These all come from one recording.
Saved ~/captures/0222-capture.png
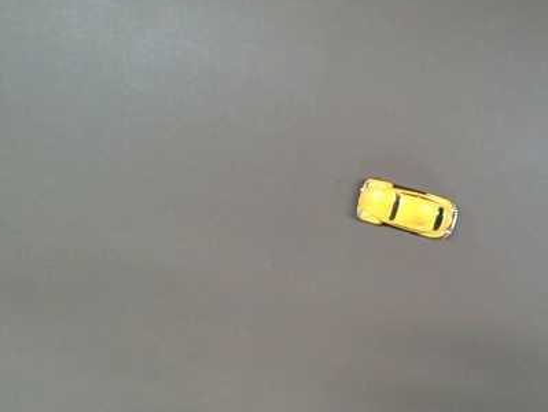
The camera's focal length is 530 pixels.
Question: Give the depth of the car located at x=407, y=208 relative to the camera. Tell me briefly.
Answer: Approximately 560mm.

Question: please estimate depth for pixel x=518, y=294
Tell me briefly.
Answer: 587mm from the camera.

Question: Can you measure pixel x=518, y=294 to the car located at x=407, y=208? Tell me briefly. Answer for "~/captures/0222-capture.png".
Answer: Roughly 176mm.

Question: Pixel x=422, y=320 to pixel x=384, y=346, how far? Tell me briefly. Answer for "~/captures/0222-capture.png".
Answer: The distance is about 54mm.

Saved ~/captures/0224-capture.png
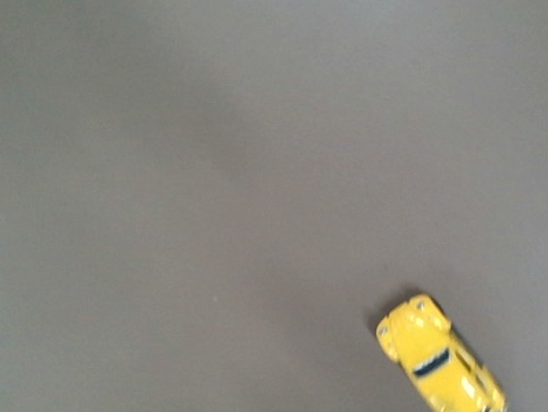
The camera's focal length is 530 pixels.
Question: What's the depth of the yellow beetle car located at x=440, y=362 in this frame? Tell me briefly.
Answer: Somewhere near 332mm.

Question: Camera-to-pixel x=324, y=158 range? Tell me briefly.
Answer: About 359mm.

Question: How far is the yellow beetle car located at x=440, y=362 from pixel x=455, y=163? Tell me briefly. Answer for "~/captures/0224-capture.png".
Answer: It's about 131mm.

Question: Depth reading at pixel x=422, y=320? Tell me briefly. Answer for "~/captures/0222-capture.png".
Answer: Looks like 602mm.

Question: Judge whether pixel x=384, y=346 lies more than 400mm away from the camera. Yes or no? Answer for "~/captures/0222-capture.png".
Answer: yes

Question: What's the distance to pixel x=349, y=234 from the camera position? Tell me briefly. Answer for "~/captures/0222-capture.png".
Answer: Approximately 602mm.

